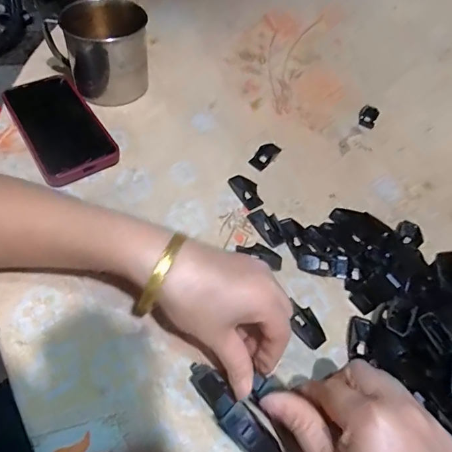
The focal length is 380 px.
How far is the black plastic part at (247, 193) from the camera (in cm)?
38.9
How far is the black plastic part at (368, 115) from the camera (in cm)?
48.8
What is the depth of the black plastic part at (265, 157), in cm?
42.3
